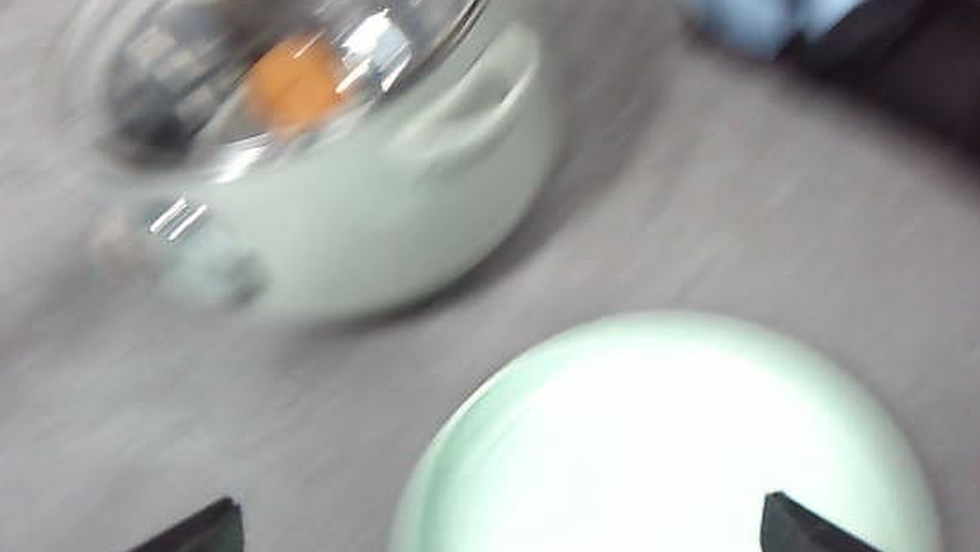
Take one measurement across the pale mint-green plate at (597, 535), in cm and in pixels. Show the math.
Actual size ≈ 21.4 cm
Opposite edges: (393, 535), (938, 535)
Apparent size = 938 - 393 = 545 px
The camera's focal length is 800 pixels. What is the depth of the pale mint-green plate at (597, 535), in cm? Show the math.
Depth = focal length · actual size / apparent size = 800 · 21.4 / 545 = 31.4 cm
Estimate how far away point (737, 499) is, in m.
0.329
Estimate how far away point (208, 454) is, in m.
0.420
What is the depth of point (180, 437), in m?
0.432
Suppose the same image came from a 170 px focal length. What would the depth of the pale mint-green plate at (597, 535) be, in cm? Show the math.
Depth = focal length · actual size / apparent size = 170 · 21.4 / 545 = 6.7 cm
